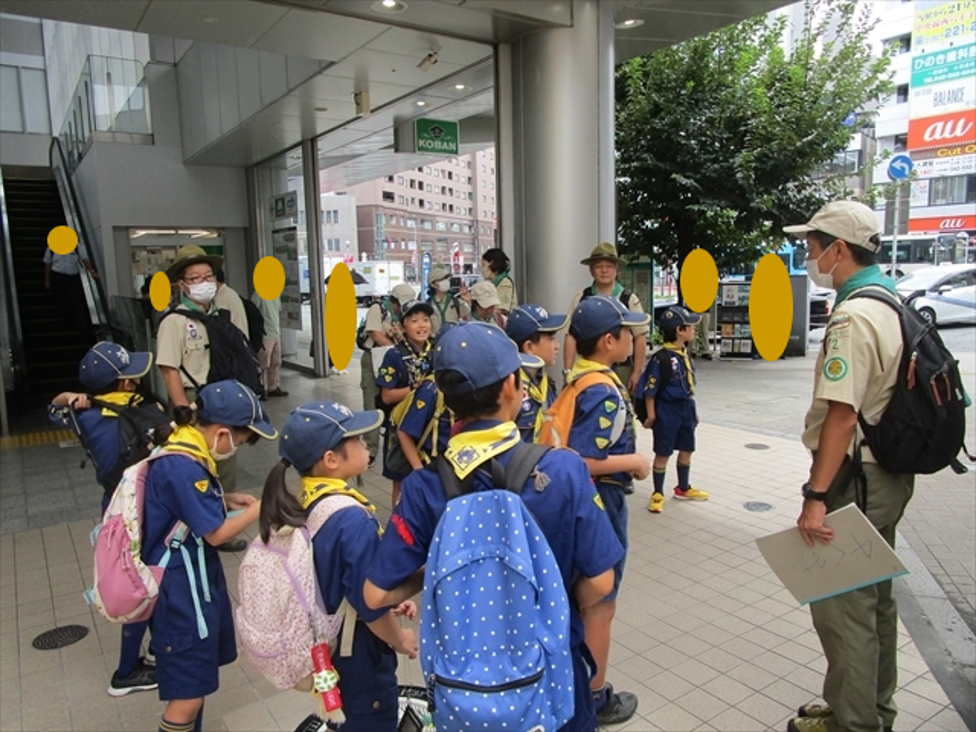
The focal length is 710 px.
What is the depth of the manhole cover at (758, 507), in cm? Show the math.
Opposite edges: (743, 507), (773, 507)
Actual size ≈ 24.7 cm
Size in pixels = 773 − 743 = 30 px
Distance = focal length × actual size ÷ size in pixels = 710 × 24.7 ÷ 30 = 584.6 cm
